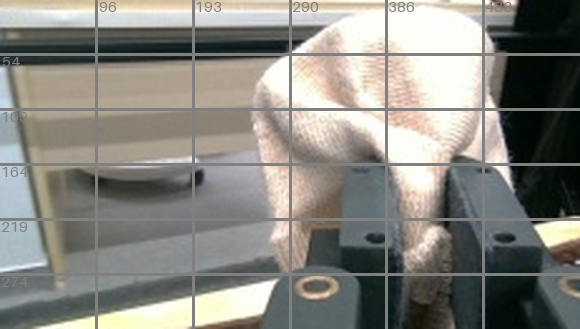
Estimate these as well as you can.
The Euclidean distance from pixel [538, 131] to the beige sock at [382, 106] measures 5.4 feet.
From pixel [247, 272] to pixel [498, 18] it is 3.6 feet.
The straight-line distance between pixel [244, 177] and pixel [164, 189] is 1.0 feet.
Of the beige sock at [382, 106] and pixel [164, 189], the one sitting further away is pixel [164, 189].
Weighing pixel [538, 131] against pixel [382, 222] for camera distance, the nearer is pixel [382, 222].
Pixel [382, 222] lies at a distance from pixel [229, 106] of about 4.8 feet.
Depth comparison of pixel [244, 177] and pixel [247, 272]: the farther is pixel [244, 177].
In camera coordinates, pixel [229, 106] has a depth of 5.0 feet.
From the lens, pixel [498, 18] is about 5.4 feet away.
